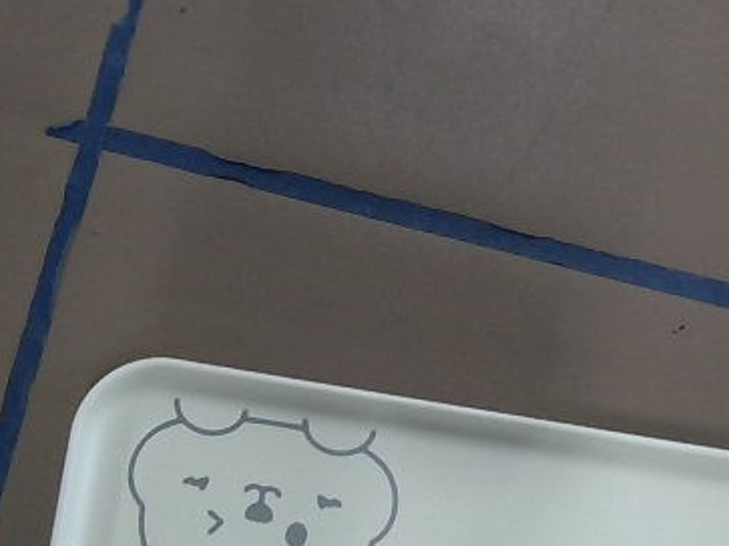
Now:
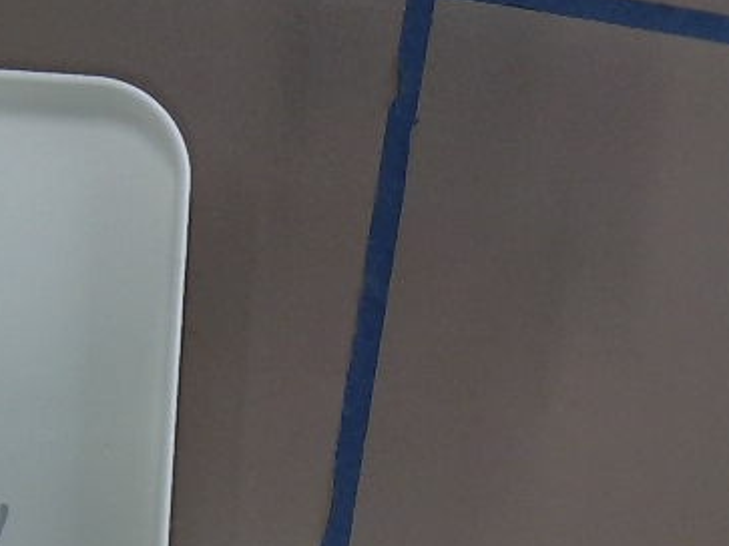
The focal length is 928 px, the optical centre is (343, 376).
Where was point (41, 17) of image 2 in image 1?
out of view
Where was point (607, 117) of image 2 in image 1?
out of view
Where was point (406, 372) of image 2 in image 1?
out of view
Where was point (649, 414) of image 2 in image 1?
out of view
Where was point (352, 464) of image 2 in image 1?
out of view
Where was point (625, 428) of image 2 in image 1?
out of view
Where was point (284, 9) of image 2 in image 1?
out of view
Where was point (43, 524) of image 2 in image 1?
out of view
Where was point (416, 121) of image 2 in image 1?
out of view
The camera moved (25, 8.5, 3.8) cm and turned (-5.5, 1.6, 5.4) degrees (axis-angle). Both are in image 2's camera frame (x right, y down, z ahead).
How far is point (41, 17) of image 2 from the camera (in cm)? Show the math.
Same point in image 1: out of view, so can't triangulate
Depth ≈ 32.8 cm
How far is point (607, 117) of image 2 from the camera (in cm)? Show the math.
Same point in image 1: out of view, so can't triangulate
Depth ≈ 33.8 cm
